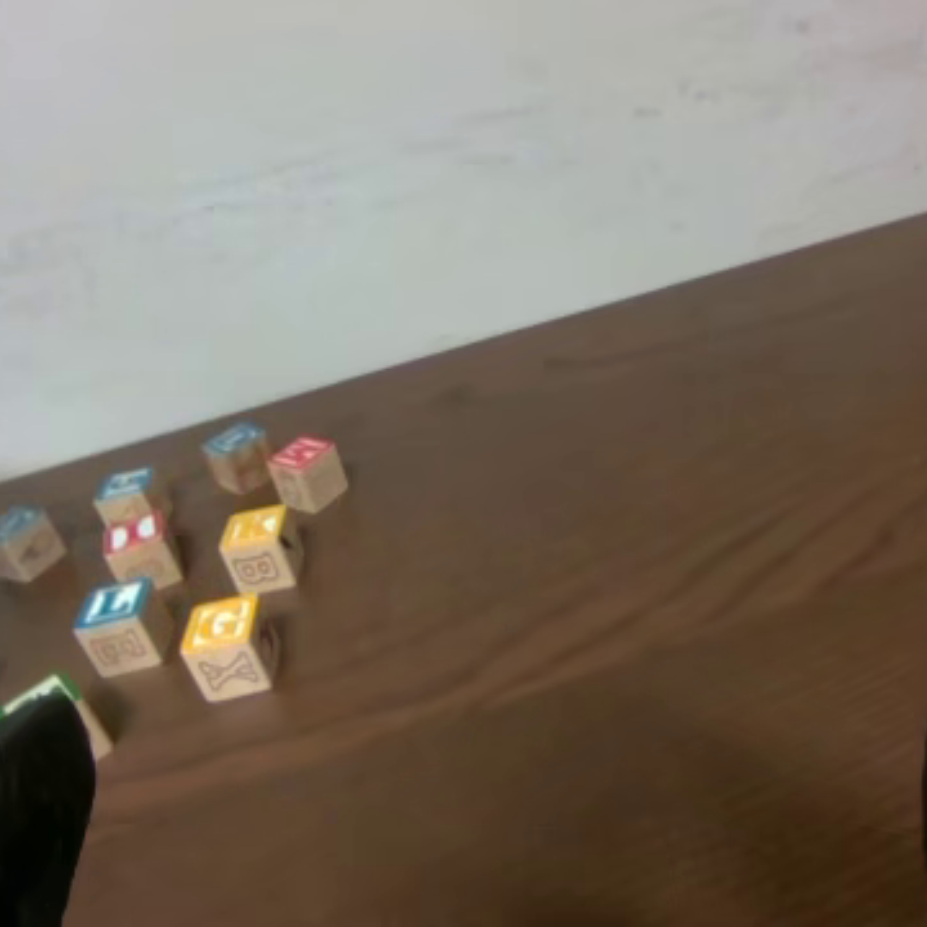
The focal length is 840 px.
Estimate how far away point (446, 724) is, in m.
0.321
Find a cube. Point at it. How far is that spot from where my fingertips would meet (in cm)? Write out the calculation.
Where the fingertips would meet: pixel (492, 766), depth ~ 9.5 cm
Cube: pixel (122, 627), depth ~ 37.0 cm
Forward = object depth - fingertip depth = 37.0 - 9.5 = 27.5 cm
Right of the fingertips ~ -16.5 cm
Down from the fingertips ~ 3.9 cm
Straight-line distance = sqrt(forward**2 + right**2 + down**2) = sqrt(27.5**2 + (-16.5)**2 + 3.9**2) = 32.3 cm
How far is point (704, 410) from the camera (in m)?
0.482
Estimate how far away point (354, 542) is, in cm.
43.9
